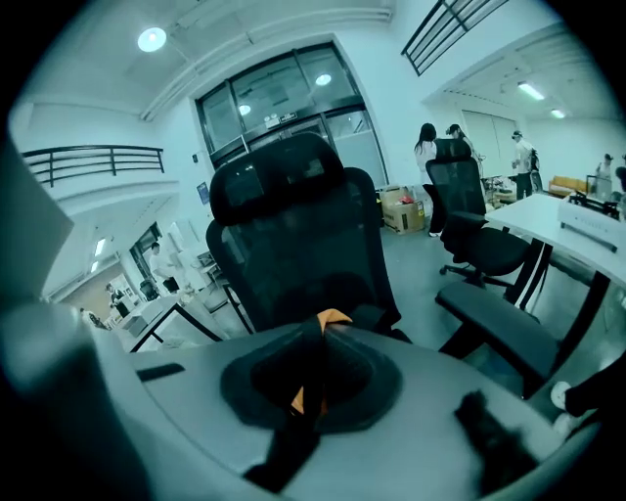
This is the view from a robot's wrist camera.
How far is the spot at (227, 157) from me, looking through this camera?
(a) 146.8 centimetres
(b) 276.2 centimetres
(b)
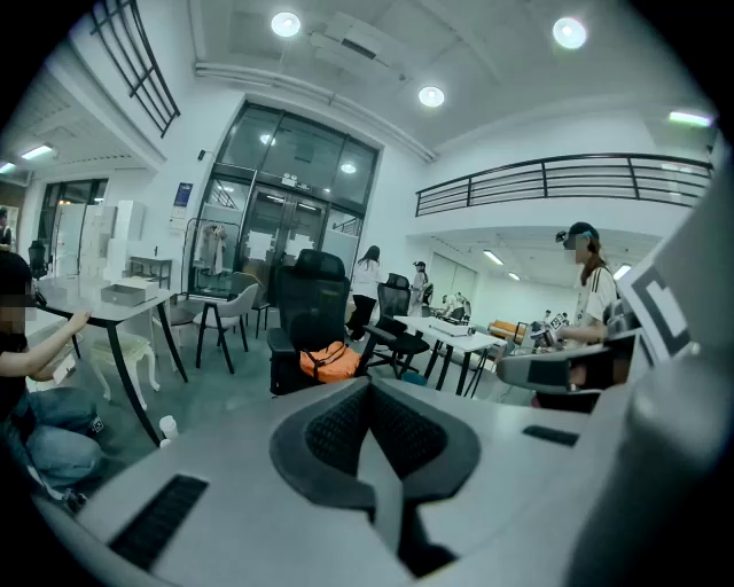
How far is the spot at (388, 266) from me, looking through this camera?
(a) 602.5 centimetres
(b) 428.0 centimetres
(b)
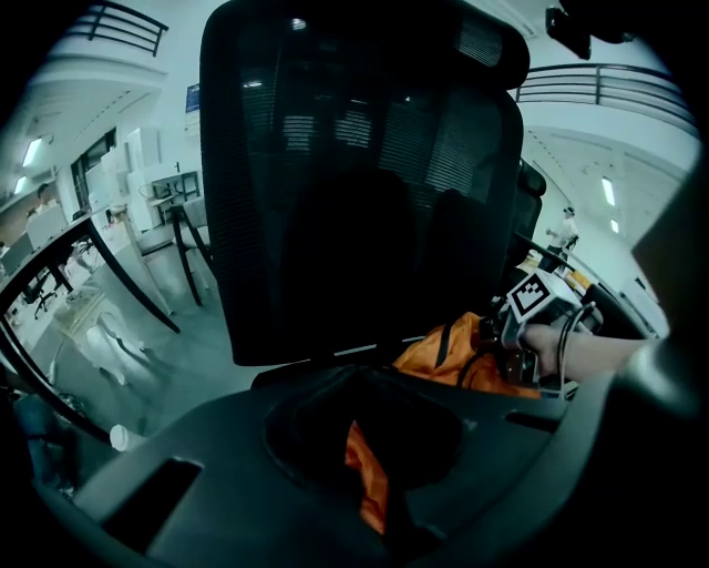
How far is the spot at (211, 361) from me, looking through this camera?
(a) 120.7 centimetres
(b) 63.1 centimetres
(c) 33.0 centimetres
(b)
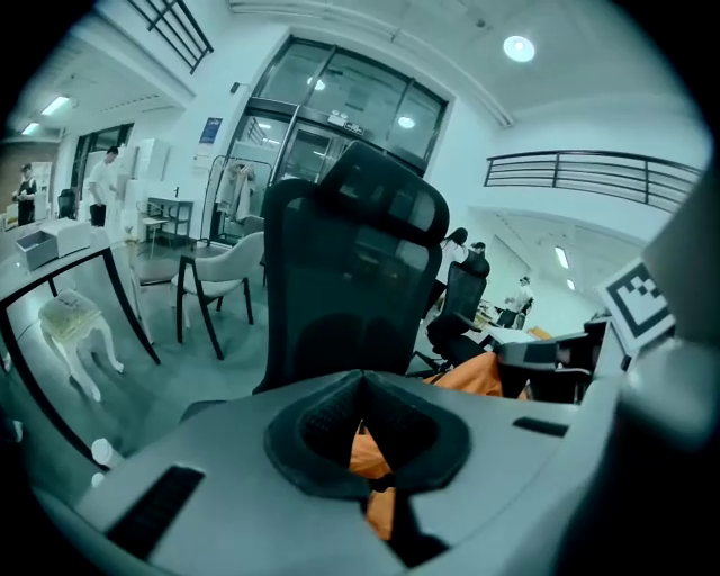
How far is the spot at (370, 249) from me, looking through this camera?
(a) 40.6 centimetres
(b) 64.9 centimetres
(a)
